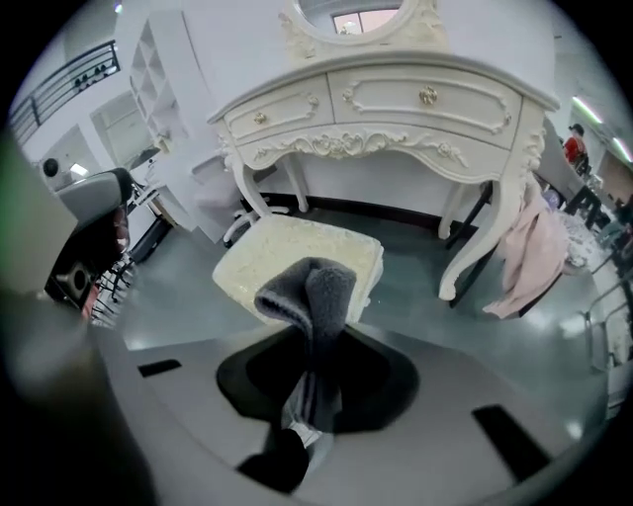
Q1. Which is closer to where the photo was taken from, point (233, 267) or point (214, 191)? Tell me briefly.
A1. point (233, 267)

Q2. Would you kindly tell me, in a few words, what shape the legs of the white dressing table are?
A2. Curved, bowing outward

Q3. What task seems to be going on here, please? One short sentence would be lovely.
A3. A gripper seems to be holding a grey cloth, perhaps to wipe the furniture.

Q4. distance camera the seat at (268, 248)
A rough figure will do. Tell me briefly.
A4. Roughly 33 cm from the viewpoint.

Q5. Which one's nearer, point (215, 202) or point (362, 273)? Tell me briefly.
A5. Pretty sure it's point (362, 273).

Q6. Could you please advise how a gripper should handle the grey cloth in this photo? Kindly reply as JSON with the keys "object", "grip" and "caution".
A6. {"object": "grey cloth", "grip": "Pinch a fold of the fabric firmly between the jaws", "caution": "Move it smoothly so that it doesn't slip or snag on the furniture"}

